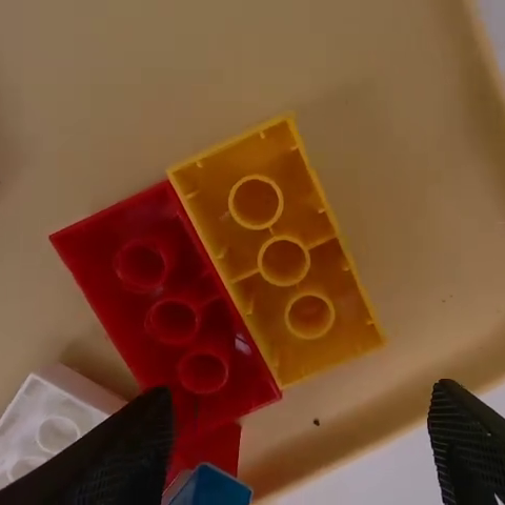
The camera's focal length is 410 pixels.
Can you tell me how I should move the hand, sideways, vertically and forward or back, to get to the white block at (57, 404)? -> left by 7.4 cm, down by 2.1 cm, forward by 2.0 cm
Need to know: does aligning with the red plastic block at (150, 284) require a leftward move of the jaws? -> yes
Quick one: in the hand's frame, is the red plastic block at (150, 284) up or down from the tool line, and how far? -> up by 2.0 cm
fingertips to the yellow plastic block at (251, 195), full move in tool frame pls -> left by 1.3 cm, up by 4.1 cm, forward by 2.9 cm
